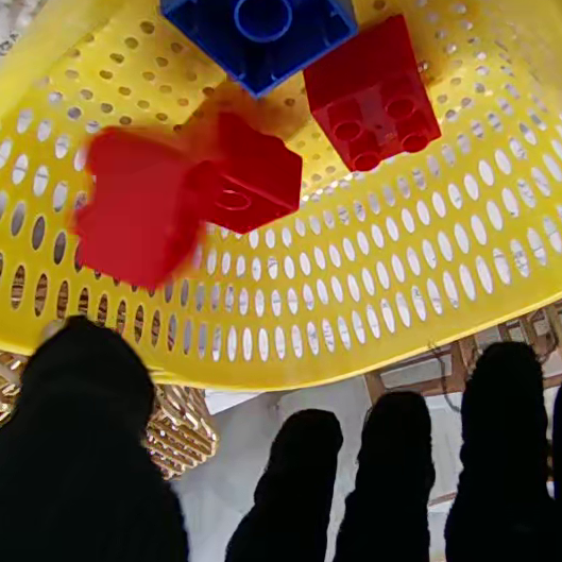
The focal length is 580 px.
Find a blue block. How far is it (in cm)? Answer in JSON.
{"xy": [261, 5], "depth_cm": 13.0}
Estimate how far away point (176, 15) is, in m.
0.124
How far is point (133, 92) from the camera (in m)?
0.167
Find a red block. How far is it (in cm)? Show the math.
Position in the image: (364, 85)
Edges: (316, 118), (420, 78)
Size in pixels = √((420 − 316)² + (118 − 78)²) = 111 px
True size ≈ 3.0 cm
Distance from the camera = focal length × true size ÷ size in pixels = 580 × 3.0 ÷ 111 = 15.7 cm
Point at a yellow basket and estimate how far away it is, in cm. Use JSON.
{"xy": [431, 244], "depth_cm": 21.3}
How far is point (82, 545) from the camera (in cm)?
5.9
